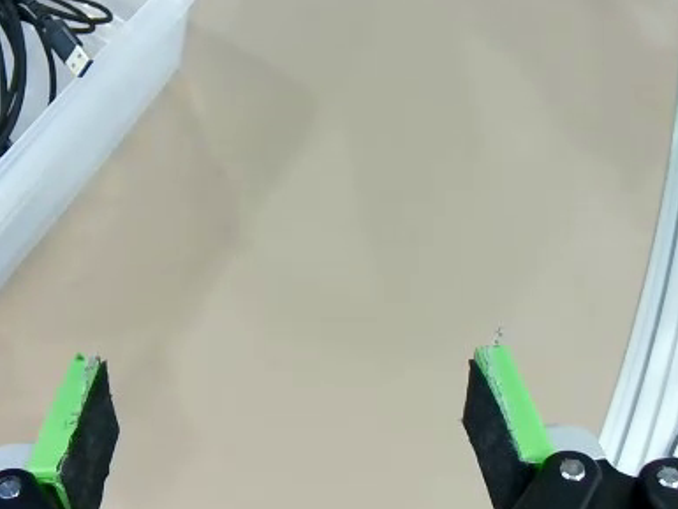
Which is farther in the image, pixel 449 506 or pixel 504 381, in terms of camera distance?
pixel 449 506

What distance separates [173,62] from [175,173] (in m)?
0.081

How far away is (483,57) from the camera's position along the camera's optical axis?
1.640 ft

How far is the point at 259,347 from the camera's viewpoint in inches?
15.08

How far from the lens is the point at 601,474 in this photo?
96mm

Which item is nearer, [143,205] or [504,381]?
[504,381]

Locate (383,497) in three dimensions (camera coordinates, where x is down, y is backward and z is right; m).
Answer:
(0.145, -0.362, 0.028)

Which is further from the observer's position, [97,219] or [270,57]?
[270,57]

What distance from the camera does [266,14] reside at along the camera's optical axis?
0.478 m

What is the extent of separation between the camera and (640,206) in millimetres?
473

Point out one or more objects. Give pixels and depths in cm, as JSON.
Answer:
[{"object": "table", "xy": [398, 118], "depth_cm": 46.1}, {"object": "bin", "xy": [108, 59], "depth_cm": 30.7}]

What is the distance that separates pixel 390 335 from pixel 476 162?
148 millimetres

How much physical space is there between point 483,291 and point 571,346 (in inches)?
2.92

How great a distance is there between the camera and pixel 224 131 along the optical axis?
0.432 m

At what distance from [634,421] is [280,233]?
15.81 inches

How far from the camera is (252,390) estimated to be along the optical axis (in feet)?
1.222

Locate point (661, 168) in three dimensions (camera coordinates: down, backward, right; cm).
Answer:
(-6.8, -49.2, 27.4)

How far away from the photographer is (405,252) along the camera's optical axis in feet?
1.386
